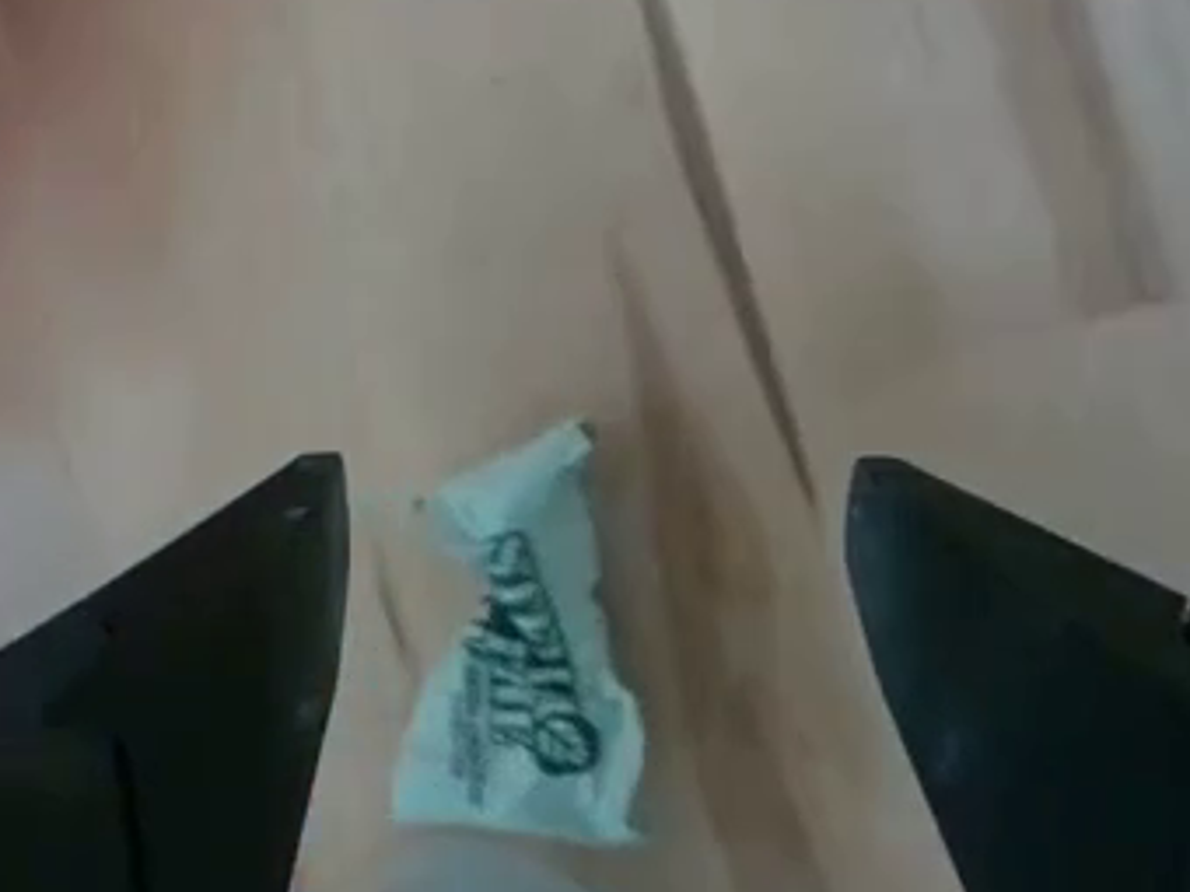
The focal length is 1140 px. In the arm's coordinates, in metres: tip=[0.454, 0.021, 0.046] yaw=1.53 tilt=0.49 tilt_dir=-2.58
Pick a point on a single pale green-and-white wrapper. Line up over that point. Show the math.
Single pale green-and-white wrapper: pixel (519, 655)
Going straight down, the gripper lands at: (655, 475)
Gap right in the picture ~ -0.014 m
Gap up in the picture ~ -0.021 m
Picture right, in the arm's axes = (cos(yaw), sin(yaw)) = (cos(1.53), sin(1.53)) = (0.041, 0.999)
Picture up, in the arm's axes = (-sin(yaw), cos(yaw)) = (-0.999, 0.041)
Move = gap right * picture right + gap up * picture up = -0.014 * (0.041, 0.999) + (-0.021) * (-0.999, 0.041) = (0.020, -0.015) m
Target = tip + move = (0.454, 0.021) + (0.020, -0.015) = (0.474, 0.006) m
Distance to move = sqrt(0.020**2 + (-0.015)**2) = 0.025 m
Already lined up (within 0.02 m)? 0.025 >= 0.02, so no
